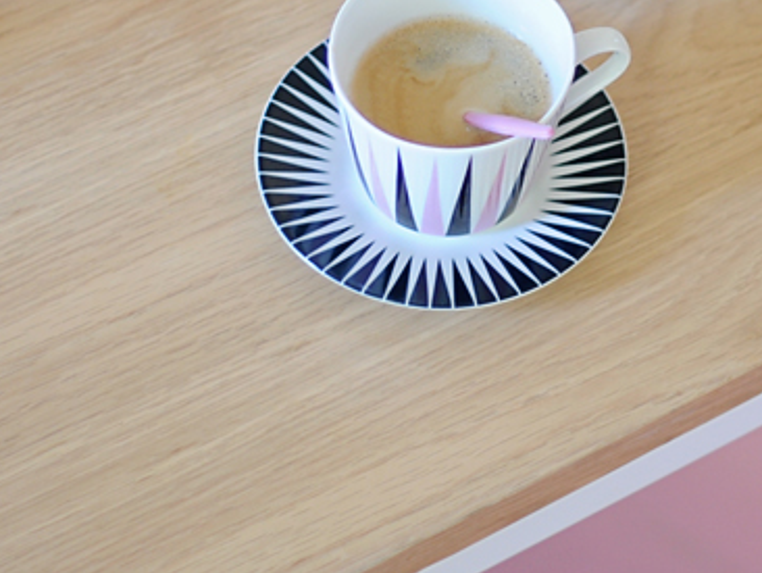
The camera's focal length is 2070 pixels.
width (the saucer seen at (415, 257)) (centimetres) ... 13.4
